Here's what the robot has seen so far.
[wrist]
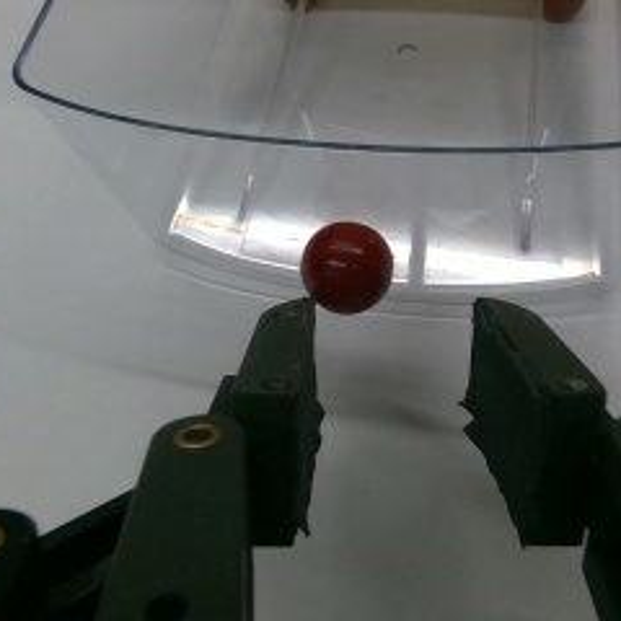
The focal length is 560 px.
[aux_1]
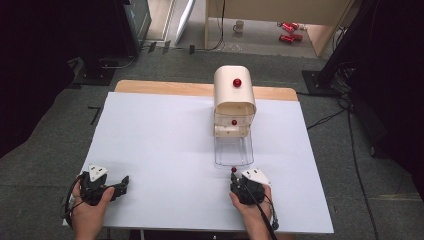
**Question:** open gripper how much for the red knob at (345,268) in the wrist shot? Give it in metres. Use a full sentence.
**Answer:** The red knob at (345,268) in the wrist shot measures 0.016 m across.

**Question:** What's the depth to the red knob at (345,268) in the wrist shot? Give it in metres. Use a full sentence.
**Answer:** Looking through the camera, the red knob at (345,268) in the wrist shot is about 0.100 m away.

